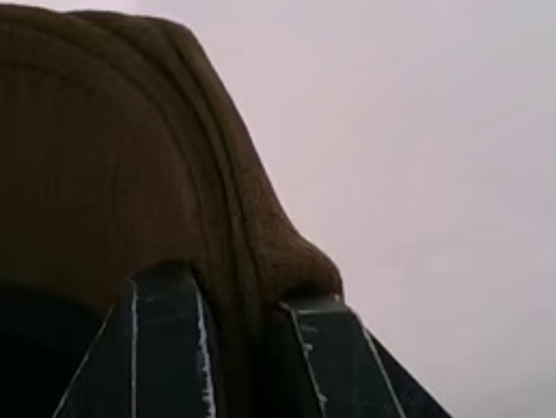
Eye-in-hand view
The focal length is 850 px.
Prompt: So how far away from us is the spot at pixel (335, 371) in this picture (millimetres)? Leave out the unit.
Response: 75

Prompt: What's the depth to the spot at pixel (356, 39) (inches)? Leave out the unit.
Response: 27

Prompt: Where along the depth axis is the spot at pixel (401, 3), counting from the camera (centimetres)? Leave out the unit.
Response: 68

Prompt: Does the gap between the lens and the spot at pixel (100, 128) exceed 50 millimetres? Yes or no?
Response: Yes.

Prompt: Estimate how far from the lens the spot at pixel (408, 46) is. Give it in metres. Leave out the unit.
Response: 0.68

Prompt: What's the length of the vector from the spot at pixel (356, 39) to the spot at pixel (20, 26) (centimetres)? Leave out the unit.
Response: 58

